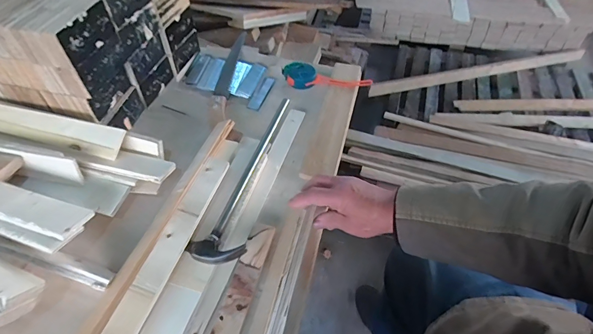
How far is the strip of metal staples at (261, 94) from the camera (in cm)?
79.6
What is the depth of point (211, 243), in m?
0.590
